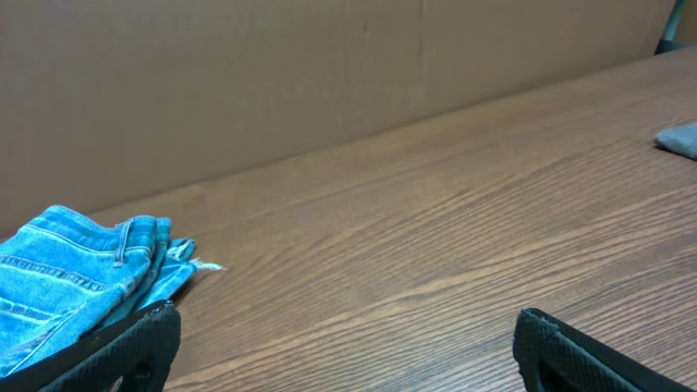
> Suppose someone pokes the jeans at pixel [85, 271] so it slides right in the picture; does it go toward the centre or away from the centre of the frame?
toward the centre
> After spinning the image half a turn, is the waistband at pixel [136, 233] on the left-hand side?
no
